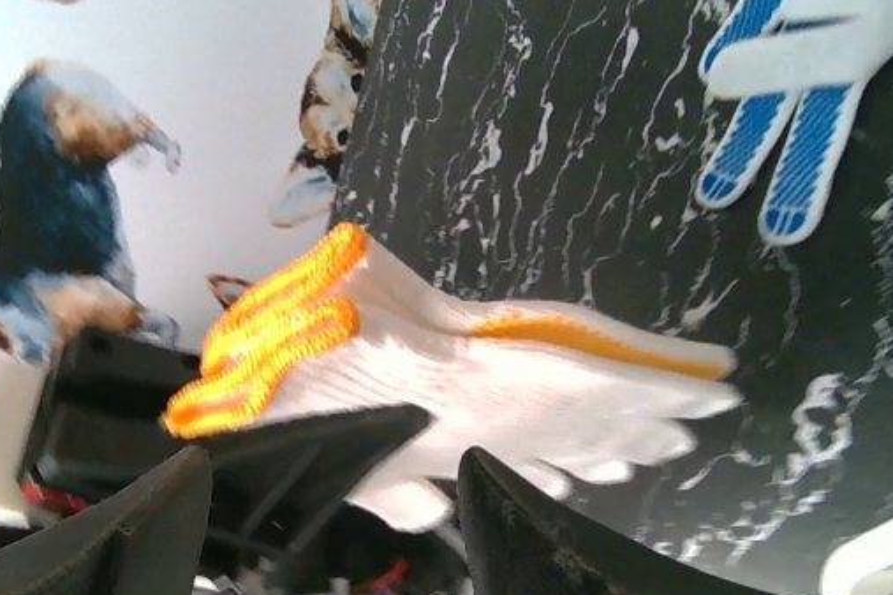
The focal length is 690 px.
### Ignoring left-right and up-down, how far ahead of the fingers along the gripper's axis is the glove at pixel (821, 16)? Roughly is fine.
approx. 26 cm

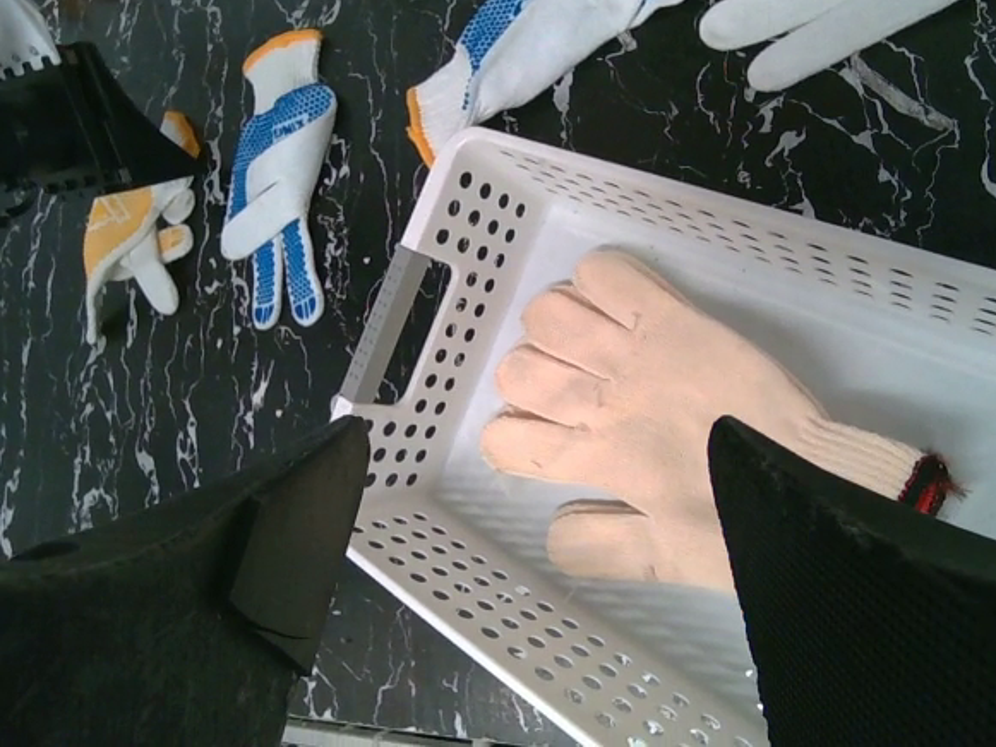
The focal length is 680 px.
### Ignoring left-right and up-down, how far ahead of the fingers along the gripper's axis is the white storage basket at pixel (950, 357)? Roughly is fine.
approx. 9 cm

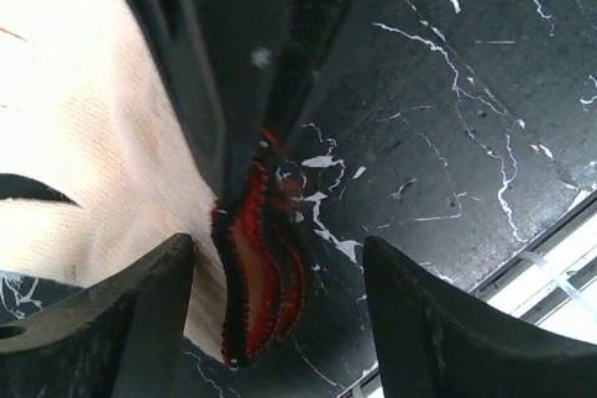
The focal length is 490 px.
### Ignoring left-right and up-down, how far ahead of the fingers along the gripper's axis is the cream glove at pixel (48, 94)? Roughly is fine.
approx. 8 cm

